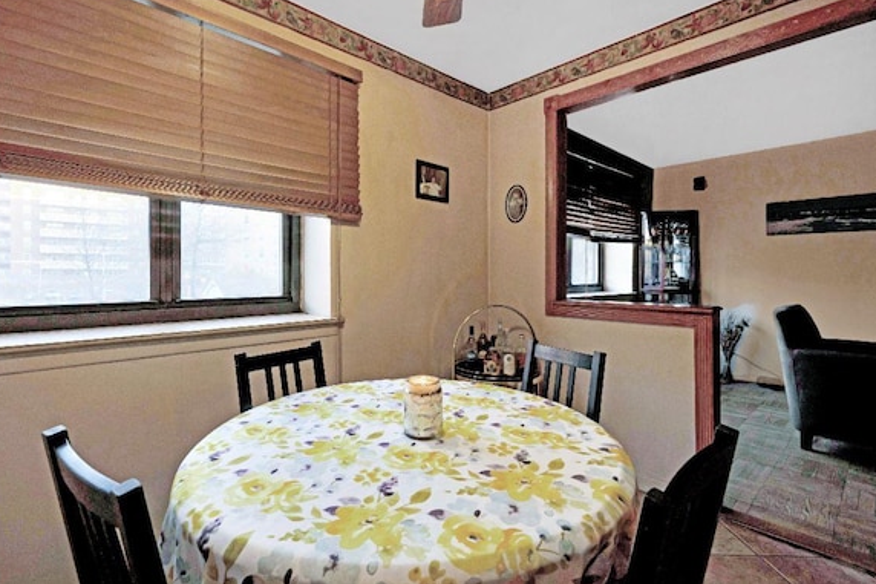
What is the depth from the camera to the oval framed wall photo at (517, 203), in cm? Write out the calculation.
Edges: (515, 184), (515, 223)
Physical size parallel to the image plane ≈ 27.8 cm
Size in the image = 223 - 184 = 39 px
Focal length ≈ 430 px
Distance = focal length × physical size / size in the image = 430 × 27.8 / 39 = 306.5 cm
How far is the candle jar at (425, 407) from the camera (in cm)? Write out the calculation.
Edges: (423, 375), (422, 439)
Physical size parallel to the image plane ≈ 17.2 cm
Size in the image = √((423 - 422)² + (439 - 375)²) = 64 px
Distance = focal length × physical size / size in the image = 430 × 17.2 / 64 = 115.6 cm
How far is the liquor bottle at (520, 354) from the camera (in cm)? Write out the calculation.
Edges: (525, 334), (517, 371)
Physical size parallel to the image plane ≈ 25.7 cm
Size in the image = √((525 - 517)² + (371 - 334)²) = 38 px
Distance = focal length × physical size / size in the image = 430 × 25.7 / 38 = 290.8 cm
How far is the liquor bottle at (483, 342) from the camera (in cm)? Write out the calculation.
Edges: (482, 323), (483, 357)
Physical size parallel to the image plane ≈ 22.8 cm
Size in the image = √((483 - 482)² + (357 - 323)²) = 34 px
Distance = focal length × physical size / size in the image = 430 × 22.8 / 34 = 288.4 cm
